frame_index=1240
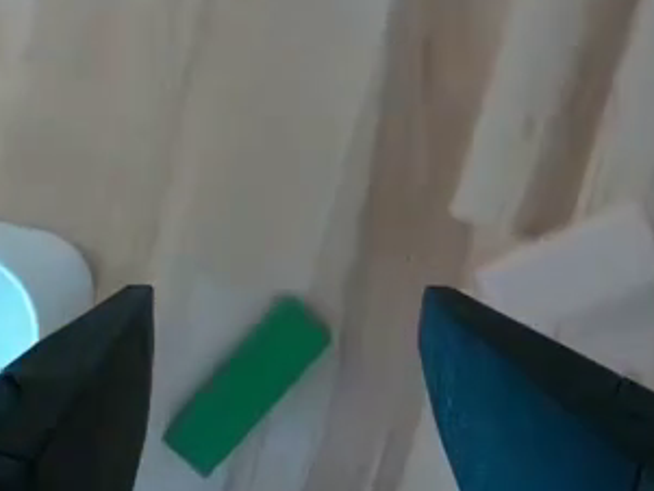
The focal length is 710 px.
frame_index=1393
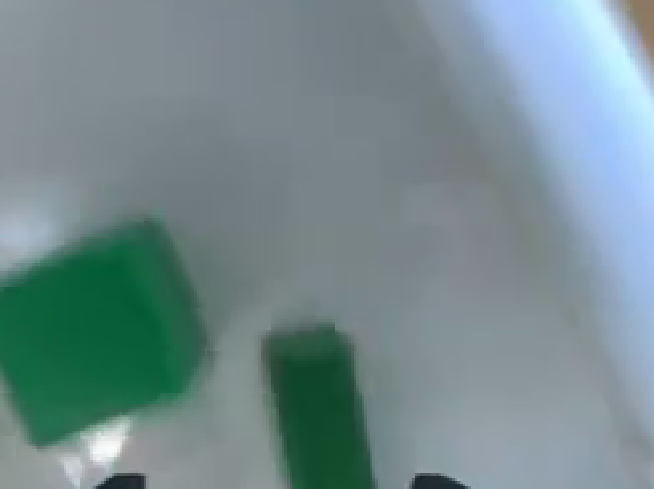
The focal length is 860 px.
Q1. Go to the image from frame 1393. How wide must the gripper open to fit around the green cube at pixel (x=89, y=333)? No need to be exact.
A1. I'd estimate 4 cm.

